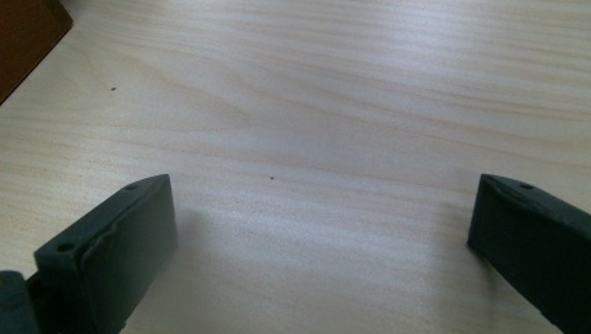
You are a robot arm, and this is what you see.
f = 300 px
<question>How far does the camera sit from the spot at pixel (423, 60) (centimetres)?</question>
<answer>Approx. 13.1 centimetres</answer>
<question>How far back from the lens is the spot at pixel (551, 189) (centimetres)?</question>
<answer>Approx. 10.3 centimetres</answer>
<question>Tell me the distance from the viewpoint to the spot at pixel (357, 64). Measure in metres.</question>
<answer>Approx. 0.130 metres</answer>
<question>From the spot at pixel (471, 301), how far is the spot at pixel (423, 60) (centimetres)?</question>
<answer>Approx. 9.6 centimetres</answer>
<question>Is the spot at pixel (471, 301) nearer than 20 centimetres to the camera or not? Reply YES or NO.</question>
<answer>YES</answer>
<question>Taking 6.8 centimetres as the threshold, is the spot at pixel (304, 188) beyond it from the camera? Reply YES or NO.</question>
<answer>YES</answer>
